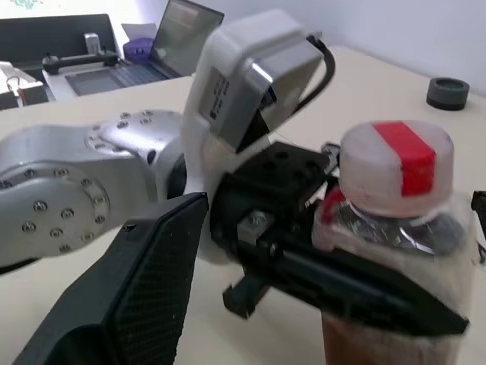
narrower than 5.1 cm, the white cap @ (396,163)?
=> yes
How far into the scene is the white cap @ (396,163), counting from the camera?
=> ~11.6 cm
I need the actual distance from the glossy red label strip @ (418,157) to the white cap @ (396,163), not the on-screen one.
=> ~0.7 cm
